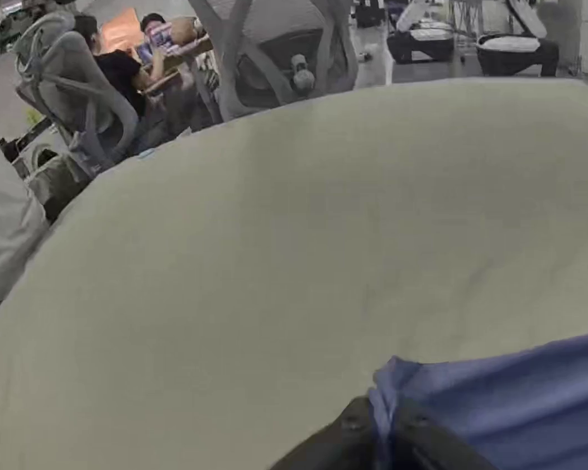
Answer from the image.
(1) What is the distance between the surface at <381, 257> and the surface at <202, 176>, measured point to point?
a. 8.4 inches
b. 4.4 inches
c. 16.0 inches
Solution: c
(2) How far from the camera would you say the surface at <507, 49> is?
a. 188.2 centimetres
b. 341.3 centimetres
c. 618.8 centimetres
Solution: a
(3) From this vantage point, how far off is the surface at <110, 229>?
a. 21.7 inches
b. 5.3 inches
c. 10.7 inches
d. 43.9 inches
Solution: a
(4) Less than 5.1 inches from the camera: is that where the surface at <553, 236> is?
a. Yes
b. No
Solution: b
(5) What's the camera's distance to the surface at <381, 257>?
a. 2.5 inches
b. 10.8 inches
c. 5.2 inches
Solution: b
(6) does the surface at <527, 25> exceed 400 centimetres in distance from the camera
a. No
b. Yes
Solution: a
